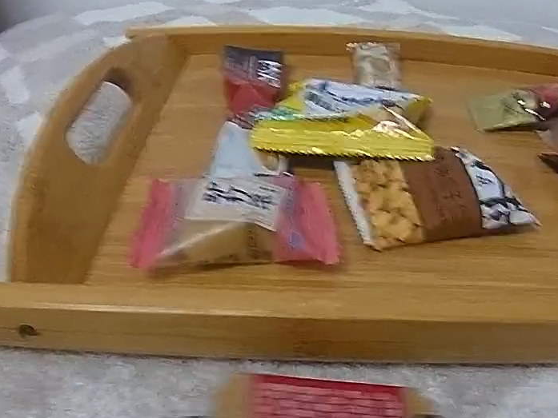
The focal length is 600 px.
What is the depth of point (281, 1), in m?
0.543
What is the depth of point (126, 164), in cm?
25.6
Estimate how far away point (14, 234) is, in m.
0.192
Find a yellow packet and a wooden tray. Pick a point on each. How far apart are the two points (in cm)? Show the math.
Yellow packet: at (325, 119), depth ≈ 24.6 cm
Wooden tray: at (343, 317), depth ≈ 17.3 cm
Difference in the image plane ≈ 8.0 cm
Depth difference = 24.6 - 17.3 = 7.3 cm
Straight-line distance = √(difference in the image plane² + depth difference²) = √(8.0² + 7.3²) = 10.8 cm
